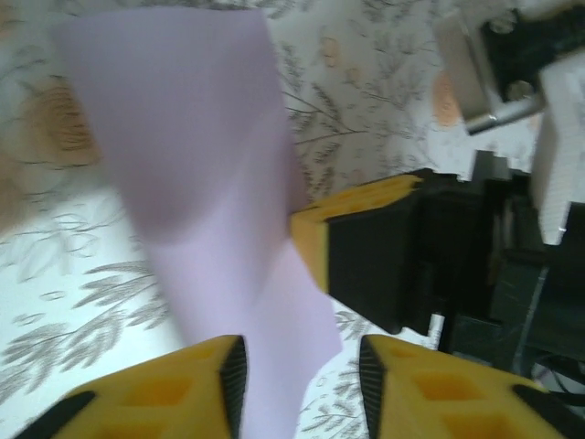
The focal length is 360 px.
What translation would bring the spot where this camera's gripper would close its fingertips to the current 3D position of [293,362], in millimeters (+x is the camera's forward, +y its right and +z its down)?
(112, -3, 48)

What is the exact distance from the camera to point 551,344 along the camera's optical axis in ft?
0.40

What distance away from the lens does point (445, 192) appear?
0.13 m

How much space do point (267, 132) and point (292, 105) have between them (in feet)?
0.06

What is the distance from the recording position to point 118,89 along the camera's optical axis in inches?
4.99

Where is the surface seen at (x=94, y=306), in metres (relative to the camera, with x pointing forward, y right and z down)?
(0.137, -0.078, 0.034)

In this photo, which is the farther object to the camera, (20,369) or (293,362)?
(293,362)

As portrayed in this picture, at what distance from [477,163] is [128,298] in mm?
163

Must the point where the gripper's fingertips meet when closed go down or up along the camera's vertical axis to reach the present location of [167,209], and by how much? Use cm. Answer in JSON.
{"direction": "up", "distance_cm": 3.9}

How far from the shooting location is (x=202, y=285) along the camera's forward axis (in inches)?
6.39

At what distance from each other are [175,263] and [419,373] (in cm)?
11.3

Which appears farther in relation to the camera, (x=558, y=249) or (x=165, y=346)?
(x=165, y=346)

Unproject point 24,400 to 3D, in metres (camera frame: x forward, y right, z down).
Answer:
(0.130, -0.100, 0.066)

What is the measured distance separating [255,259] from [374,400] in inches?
4.07

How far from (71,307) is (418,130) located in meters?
0.21

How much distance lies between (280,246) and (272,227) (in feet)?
0.04

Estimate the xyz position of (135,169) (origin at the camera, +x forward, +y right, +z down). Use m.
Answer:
(0.136, -0.061, -0.019)

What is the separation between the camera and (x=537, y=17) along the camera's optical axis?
9.3 centimetres

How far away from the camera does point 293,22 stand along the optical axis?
0.530 ft

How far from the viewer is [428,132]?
23.4 centimetres

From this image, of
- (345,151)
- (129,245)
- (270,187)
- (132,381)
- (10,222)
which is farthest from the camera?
(345,151)

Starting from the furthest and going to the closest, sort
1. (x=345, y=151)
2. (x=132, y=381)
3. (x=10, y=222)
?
(x=345, y=151)
(x=10, y=222)
(x=132, y=381)

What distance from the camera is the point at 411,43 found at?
20.8 centimetres

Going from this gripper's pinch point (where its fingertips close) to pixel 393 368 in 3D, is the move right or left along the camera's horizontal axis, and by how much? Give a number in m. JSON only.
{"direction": "right", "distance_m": 0.018}

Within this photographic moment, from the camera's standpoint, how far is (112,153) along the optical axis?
0.13 meters

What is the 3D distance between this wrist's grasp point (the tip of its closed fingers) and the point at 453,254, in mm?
71

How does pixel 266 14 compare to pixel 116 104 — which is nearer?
pixel 116 104
